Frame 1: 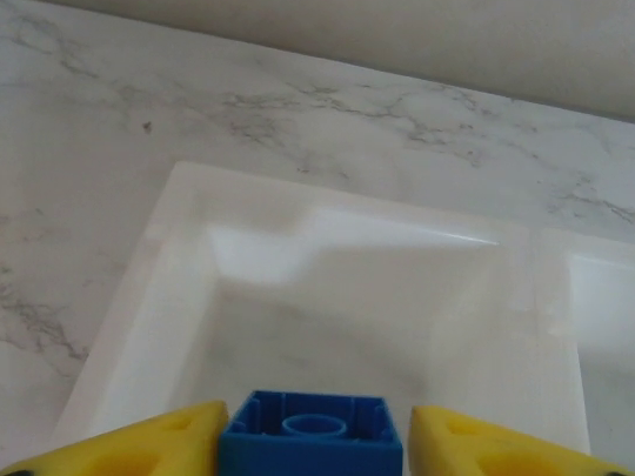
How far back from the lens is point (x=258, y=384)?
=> Point (x=258, y=384) sits about 0.193 m away.
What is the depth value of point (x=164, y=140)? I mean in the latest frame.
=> I'd estimate 0.265 m.
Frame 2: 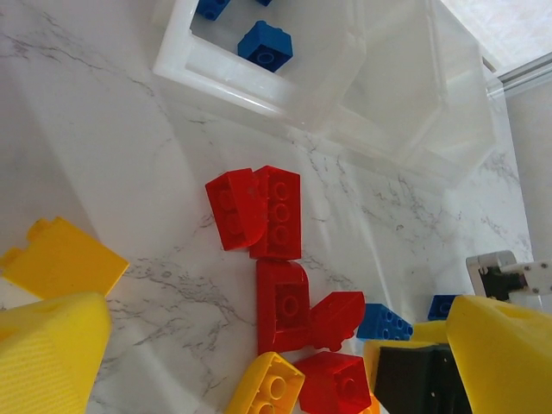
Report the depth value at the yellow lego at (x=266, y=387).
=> Its depth is about 0.205 m.
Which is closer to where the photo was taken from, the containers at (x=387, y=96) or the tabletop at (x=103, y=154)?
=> The tabletop is closer.
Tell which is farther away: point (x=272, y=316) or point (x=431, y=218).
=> Point (x=431, y=218) is the farther one.
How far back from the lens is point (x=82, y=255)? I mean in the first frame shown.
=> Its depth is about 0.223 m.
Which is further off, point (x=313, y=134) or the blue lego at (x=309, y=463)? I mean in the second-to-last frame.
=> It would be point (x=313, y=134).
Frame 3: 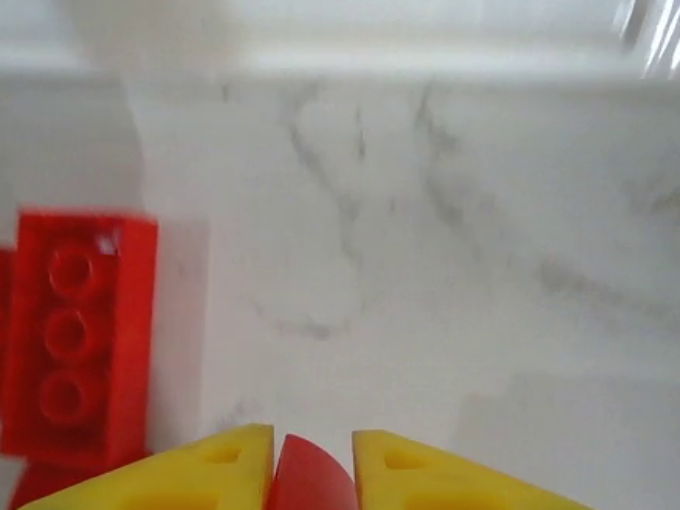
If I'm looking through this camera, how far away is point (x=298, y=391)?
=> Roughly 0.165 m from the viewpoint.
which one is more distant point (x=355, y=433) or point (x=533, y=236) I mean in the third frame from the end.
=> Looks like point (x=533, y=236).
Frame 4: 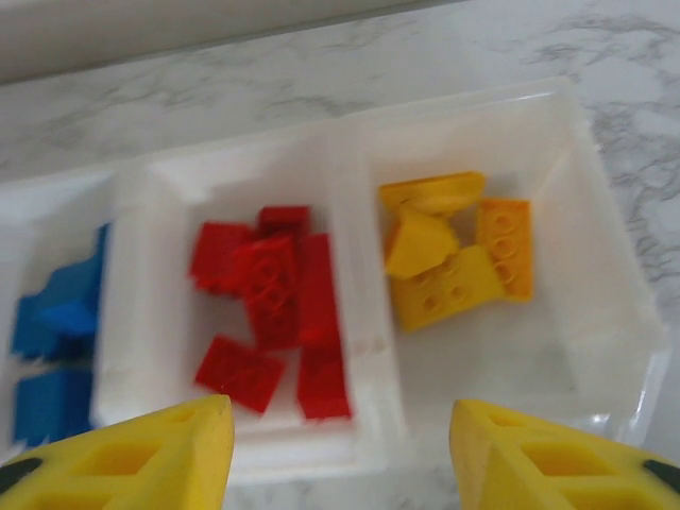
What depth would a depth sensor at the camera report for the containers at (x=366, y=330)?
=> The depth is 0.184 m.
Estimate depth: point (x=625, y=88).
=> 0.292 m or so.
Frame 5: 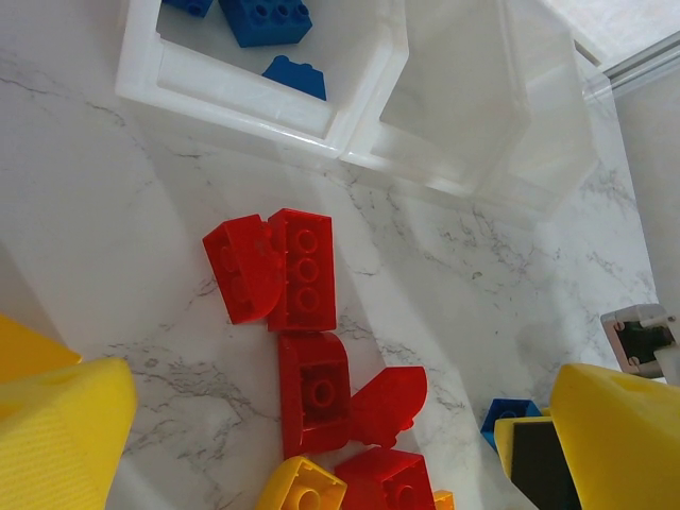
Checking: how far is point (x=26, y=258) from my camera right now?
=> It's roughly 0.169 m from the lens.
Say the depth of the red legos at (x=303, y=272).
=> Estimated at 0.223 m.
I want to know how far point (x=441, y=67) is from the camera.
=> Maybe 0.344 m.
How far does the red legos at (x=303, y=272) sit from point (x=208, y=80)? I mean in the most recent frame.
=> 0.105 m or so.
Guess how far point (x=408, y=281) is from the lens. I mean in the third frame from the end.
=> It's roughly 0.161 m from the lens.
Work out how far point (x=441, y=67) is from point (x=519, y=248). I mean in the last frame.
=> ~0.181 m
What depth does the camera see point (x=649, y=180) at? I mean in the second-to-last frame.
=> About 0.268 m.
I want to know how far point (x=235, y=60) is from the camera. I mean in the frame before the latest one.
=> That's 0.361 m.
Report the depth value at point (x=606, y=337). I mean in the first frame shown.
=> It's about 0.183 m away.
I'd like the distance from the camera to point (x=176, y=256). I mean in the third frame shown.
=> Close to 0.171 m.
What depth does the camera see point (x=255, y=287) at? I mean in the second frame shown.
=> Somewhere near 0.238 m.
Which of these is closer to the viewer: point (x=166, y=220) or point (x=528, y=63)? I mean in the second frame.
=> Should be point (x=166, y=220).
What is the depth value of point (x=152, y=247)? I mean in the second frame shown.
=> It's roughly 0.201 m from the lens.
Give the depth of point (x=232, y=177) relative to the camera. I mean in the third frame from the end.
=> Roughly 0.169 m from the viewpoint.
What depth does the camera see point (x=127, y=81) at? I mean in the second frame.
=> Close to 0.213 m.
